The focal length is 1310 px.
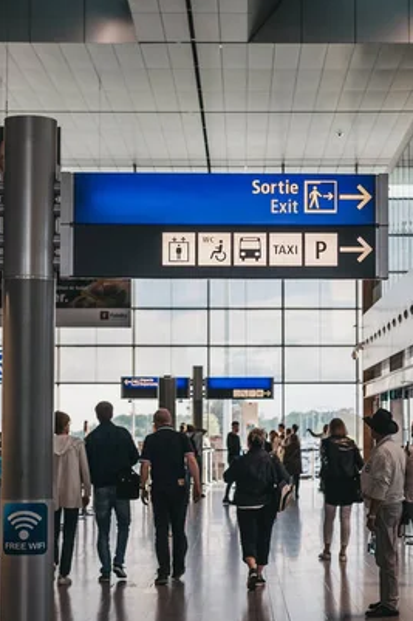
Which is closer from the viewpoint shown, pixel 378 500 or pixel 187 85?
pixel 378 500

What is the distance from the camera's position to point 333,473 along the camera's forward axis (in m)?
15.1

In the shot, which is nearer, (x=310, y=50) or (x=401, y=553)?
(x=401, y=553)

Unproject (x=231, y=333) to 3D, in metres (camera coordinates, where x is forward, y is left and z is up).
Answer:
(44.14, -0.83, -0.78)

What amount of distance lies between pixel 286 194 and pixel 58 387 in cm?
3662

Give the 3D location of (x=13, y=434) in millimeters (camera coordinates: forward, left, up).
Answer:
(6868, 1009, -646)

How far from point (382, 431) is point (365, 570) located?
10.9 feet

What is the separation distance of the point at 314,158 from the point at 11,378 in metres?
23.2

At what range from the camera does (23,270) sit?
7.01m

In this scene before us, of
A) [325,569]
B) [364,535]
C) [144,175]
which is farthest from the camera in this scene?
[364,535]

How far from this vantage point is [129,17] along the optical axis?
20.3 meters

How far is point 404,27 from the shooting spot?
2008 centimetres

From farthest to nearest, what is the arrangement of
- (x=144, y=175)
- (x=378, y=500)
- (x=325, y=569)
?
1. (x=325, y=569)
2. (x=378, y=500)
3. (x=144, y=175)

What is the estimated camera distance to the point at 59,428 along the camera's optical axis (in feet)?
44.3

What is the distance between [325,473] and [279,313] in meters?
29.1

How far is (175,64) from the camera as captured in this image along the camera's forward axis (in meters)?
21.9

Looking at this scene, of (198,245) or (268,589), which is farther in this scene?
(268,589)

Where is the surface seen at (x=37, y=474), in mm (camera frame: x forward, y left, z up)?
(6856, 879, -855)

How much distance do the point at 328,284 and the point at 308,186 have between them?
121ft

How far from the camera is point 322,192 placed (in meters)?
7.97

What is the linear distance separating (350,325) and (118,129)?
18835 millimetres

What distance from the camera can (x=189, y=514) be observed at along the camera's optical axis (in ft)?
82.3

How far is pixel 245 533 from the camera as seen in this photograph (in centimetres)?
1295
